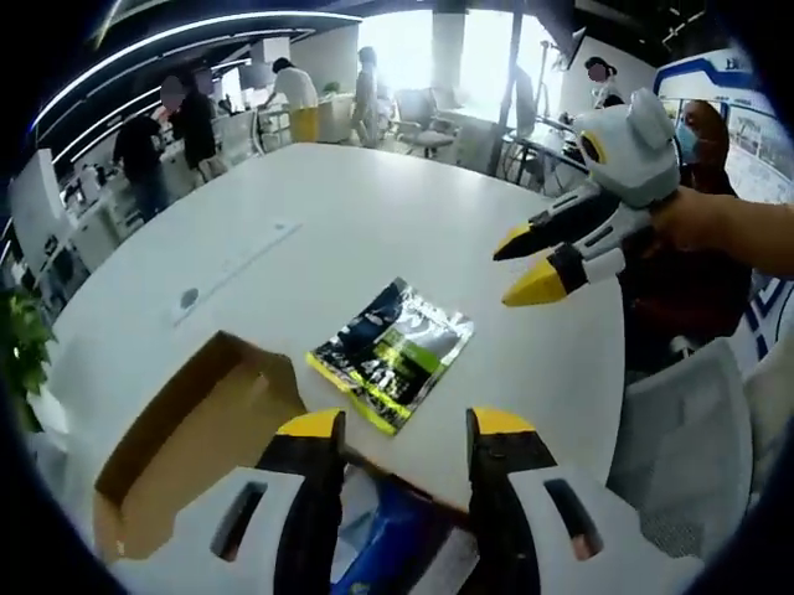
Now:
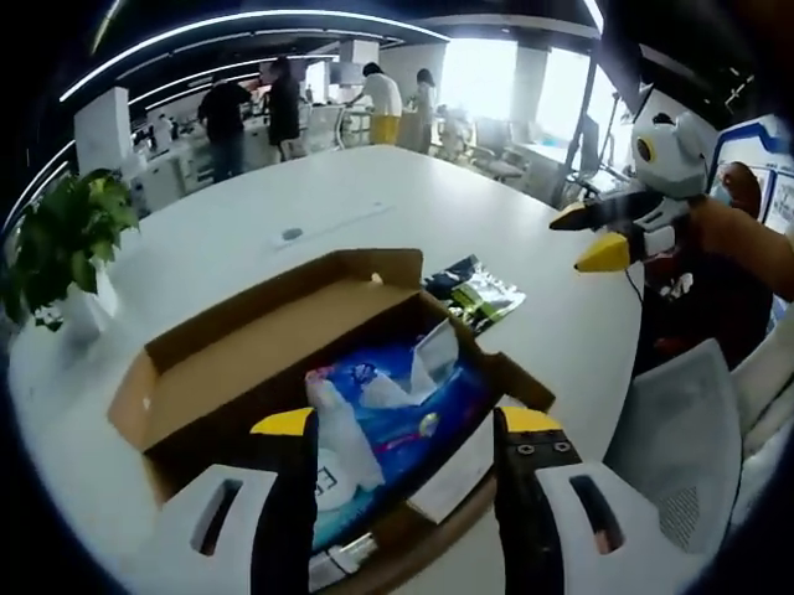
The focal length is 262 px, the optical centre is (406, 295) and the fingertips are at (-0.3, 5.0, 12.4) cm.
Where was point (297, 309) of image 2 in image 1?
[198, 419]
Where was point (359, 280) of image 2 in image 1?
[251, 373]
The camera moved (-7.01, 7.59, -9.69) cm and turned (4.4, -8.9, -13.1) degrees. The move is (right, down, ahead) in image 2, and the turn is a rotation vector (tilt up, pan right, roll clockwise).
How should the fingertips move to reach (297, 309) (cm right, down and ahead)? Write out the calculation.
Match in image 1: (198, 419)
Lens distortion: too large to triangulate
Depth by eye ≈ 29.7 cm
Right of the camera ≈ -13.2 cm
Down from the camera ≈ 1.7 cm
Offset = (right, down, depth) - fingertips = (-13.2, 1.7, 29.7) - (-0.3, 5.0, 12.4) = (-12.9, -3.3, 17.3) cm
Between the fingers? no
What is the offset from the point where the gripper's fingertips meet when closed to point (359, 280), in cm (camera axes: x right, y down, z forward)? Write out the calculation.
Match in image 1: (251, 373)
Lens distortion: too large to triangulate
Depth by eye ≈ 32.3 cm
Right of the camera = (x - centre x) × depth / focal length = (359 - 406) × 32.3 / 262 = -5.8 cm
Down from the camera = (y - centre y) × depth / focal length = (280 - 295) × 32.3 / 262 = -1.8 cm
Offset = (right, down, depth) - fingertips = (-5.8, -1.8, 32.3) - (-0.3, 5.0, 12.4) = (-5.5, -6.8, 19.9) cm
Between the fingers? no
